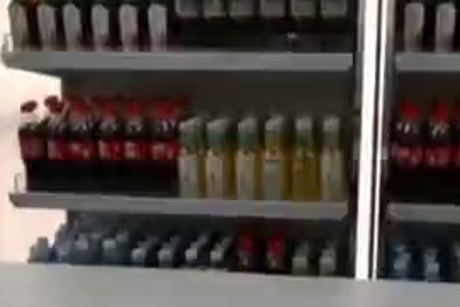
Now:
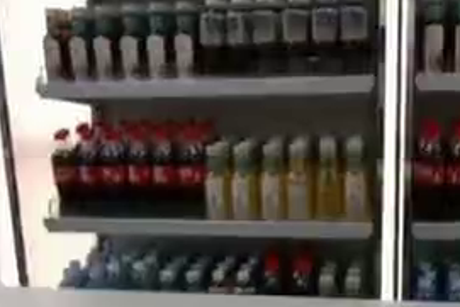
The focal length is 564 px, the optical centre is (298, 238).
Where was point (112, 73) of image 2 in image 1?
[82, 44]
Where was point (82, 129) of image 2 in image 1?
[51, 102]
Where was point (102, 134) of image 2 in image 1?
[72, 107]
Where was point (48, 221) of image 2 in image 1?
[14, 196]
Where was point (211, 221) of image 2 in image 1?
[184, 199]
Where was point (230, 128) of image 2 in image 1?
[204, 104]
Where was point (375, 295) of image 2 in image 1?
[350, 277]
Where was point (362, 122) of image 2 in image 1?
[340, 102]
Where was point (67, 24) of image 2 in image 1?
out of view
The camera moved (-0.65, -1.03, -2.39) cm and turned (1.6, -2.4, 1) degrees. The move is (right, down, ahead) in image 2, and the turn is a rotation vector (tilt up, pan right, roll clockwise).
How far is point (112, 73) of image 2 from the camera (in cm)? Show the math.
Match in image 1: (82, 44)
Lens distortion: small
Without the rotation = (82, 44) rotated by (-1.6, 2.4, -1) degrees = (107, 68)
Shift in x = 107 − 112 = -5 px, too small to triangulate
Depth ≈ 148.3 cm
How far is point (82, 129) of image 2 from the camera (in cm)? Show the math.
Match in image 1: (51, 102)
Lens distortion: small
Without the rotation = (51, 102) rotated by (-1.6, 2.4, -1) degrees = (78, 125)
Shift in x = 78 − 82 = -4 px, too small to triangulate
Depth ≈ 154.4 cm
